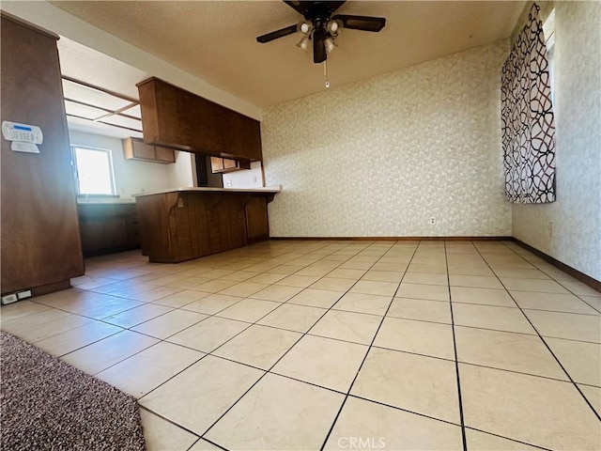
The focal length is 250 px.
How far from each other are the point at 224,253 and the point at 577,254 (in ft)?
12.0

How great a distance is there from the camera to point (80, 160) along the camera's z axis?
16.0 ft

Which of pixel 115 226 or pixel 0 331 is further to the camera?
pixel 115 226

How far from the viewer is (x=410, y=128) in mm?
3691

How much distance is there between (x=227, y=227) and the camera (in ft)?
13.0

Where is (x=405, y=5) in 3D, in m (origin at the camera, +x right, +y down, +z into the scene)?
(1.03, -2.16, 2.47)

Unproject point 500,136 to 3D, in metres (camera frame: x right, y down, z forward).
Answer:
(2.58, -1.15, 3.26)

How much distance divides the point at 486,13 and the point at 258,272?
359 centimetres

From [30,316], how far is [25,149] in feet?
4.27

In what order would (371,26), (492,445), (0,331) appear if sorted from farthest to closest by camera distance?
(371,26) → (0,331) → (492,445)

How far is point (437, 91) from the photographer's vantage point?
352 centimetres

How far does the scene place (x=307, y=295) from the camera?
175 cm

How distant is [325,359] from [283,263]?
187 cm

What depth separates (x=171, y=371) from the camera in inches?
39.2

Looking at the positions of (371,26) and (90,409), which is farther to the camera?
(371,26)

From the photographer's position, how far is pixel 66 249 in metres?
2.23

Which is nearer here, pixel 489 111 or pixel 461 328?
pixel 461 328

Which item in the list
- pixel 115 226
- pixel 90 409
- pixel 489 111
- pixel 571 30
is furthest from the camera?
pixel 115 226

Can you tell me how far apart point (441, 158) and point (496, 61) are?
1299 mm

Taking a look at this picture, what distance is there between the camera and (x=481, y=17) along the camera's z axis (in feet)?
8.87

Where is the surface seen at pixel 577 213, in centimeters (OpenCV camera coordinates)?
(187, -8, 170)

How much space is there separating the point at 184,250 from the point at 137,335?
2.01 m

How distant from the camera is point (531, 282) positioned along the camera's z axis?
5.70ft
